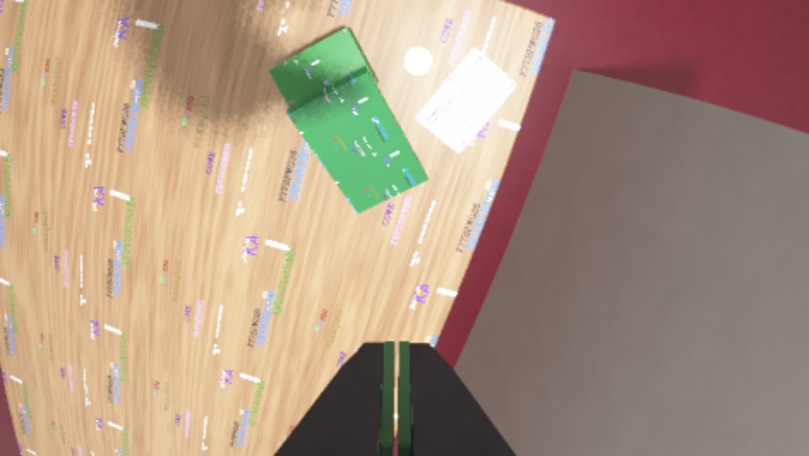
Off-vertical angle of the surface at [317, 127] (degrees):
68
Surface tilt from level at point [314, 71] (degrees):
0
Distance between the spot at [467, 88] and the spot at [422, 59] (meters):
0.05
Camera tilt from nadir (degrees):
22
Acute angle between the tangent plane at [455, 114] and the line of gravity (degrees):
90
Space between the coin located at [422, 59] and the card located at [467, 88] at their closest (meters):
0.02
